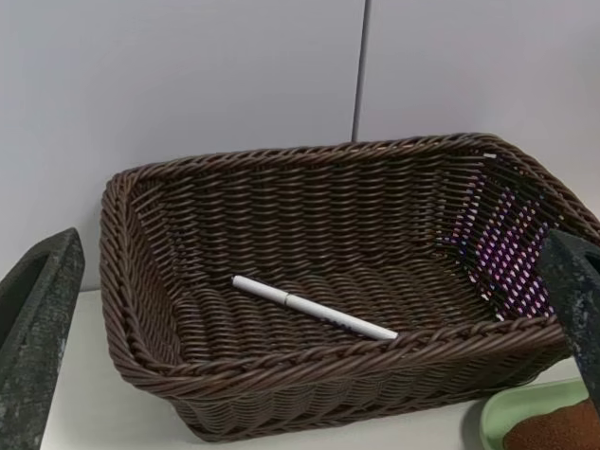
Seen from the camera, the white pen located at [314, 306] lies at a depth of 43.8 cm.
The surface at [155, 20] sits 37.3 cm from the camera.
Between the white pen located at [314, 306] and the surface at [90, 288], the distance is 18.0 cm.
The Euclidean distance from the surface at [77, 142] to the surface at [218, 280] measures 14.4 cm.
